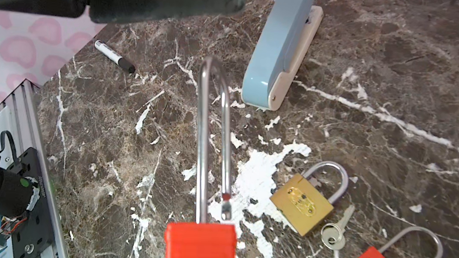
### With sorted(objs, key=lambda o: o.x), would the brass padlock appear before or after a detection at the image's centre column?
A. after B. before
A

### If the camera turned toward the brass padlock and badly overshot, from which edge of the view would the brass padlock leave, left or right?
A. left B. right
A

